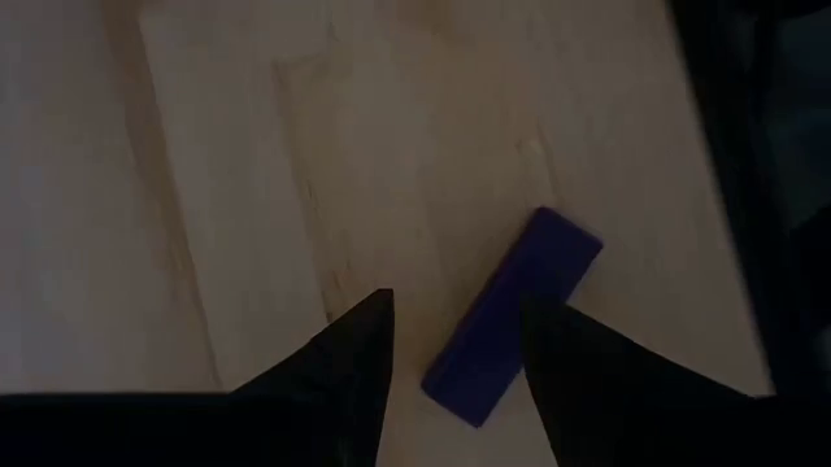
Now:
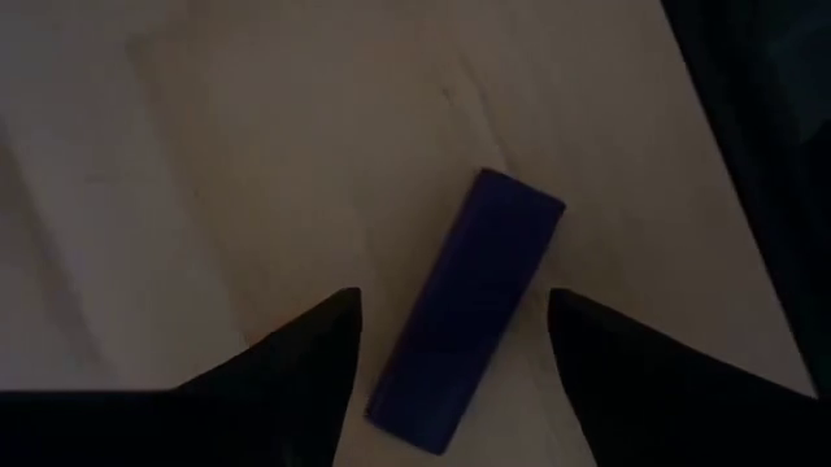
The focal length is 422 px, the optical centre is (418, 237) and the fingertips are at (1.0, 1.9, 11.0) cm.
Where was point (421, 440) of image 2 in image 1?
[465, 414]
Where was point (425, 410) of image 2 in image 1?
[474, 388]
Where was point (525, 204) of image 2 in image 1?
[573, 239]
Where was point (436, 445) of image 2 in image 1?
[477, 419]
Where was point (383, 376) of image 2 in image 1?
[439, 359]
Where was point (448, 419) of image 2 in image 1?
[492, 398]
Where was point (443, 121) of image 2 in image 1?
[513, 166]
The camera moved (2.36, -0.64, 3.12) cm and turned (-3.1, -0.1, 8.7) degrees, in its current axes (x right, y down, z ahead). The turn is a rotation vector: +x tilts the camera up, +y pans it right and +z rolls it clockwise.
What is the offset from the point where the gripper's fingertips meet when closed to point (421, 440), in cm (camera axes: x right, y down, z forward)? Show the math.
Match in image 1: (465, 414)
Lens distortion: small
Without the rotation = (465, 414) rotated by (3.1, 0.1, -8.7) degrees = (489, 379)
Parallax in x = 489 - 421 = 68 px
Pixels from centre = 489 - 418 = 71 px
Depth = (focal length * move right - pixels from centre * move ahead) / parallax = (422 * 2.36 - 71 * 3.12) / 68 = (995.92 - 221.52) / 68 = 774.4 / 68 = 11.4 cm
Right of the camera = (x - centre x) * depth / focal length = (421 - 418) * 11.4 / 422 = 0.1 cm
Down from the camera = (y - centre y) * depth / focal length = (440 - 237) * 11.4 / 422 = 5.5 cm
Offset = (right, down, depth) - fingertips = (0.1, 5.5, 11.4) - (1.0, 1.9, 11.0) = (-0.9, 3.6, 0.4) cm
Is that point where the fingertips would close? no
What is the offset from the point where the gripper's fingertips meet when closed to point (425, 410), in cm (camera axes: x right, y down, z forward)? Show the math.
Match in image 1: (474, 388)
Lens distortion: small
Without the rotation = (474, 388) rotated by (3.1, 0.1, -8.7) degrees = (494, 353)
Parallax in x = 494 - 425 = 69 px
Pixels from centre = 494 - 418 = 76 px
Depth = (focal length * move right - pixels from centre * move ahead) / parallax = (422 * 2.36 - 76 * 3.12) / 69 = (995.92 - 237.12) / 69 = 758.8 / 69 = 11.0 cm
Right of the camera = (x - centre x) * depth / focal length = (425 - 418) * 11.0 / 422 = 0.2 cm
Down from the camera = (y - centre y) * depth / focal length = (410 - 237) * 11.0 / 422 = 4.5 cm
Offset = (right, down, depth) - fingertips = (0.2, 4.5, 11.0) - (1.0, 1.9, 11.0) = (-0.8, 2.6, 0.0) cm
Is that point where the fingertips would close? no
